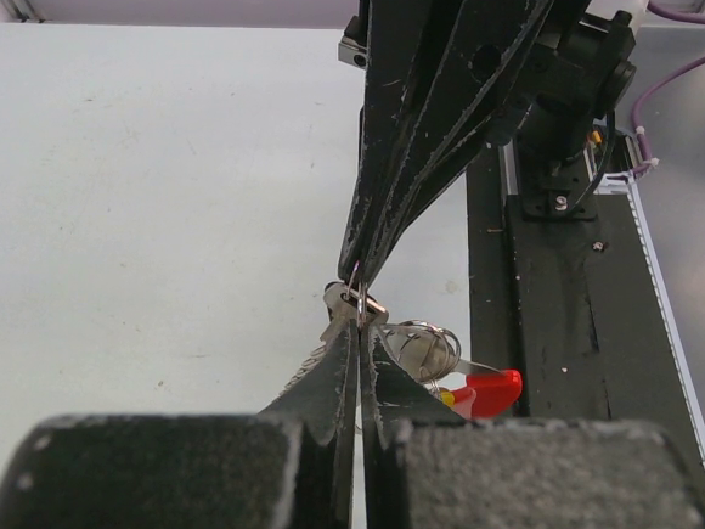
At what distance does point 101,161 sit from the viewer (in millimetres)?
539

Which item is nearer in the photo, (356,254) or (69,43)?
(356,254)

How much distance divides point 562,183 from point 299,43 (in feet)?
1.32

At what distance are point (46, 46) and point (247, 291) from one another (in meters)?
0.53

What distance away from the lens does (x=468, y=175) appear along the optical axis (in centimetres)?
51.2

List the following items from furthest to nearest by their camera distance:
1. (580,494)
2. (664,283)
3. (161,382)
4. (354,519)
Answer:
(664,283) → (161,382) → (354,519) → (580,494)

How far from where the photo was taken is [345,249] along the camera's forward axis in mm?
161

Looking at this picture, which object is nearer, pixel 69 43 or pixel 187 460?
pixel 187 460

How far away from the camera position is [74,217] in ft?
1.61

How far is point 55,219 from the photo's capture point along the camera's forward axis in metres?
0.49

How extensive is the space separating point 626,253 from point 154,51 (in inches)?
25.01

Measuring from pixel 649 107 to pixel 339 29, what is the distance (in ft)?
1.35

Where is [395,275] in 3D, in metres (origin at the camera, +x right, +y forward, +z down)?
(0.040, 0.433, 0.010)

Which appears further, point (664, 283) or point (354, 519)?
point (664, 283)

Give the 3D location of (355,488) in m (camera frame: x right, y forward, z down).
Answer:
(0.001, 0.084, 0.040)

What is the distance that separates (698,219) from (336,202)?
0.35 metres

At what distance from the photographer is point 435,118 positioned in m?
0.14

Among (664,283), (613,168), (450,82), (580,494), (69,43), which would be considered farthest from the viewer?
(69,43)

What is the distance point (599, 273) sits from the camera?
1.369ft

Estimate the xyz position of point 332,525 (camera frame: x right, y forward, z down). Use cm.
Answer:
(-0.3, 6.0, 3.4)

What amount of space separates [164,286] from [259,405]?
15.1 cm

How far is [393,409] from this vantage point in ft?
0.27

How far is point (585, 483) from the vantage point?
31mm
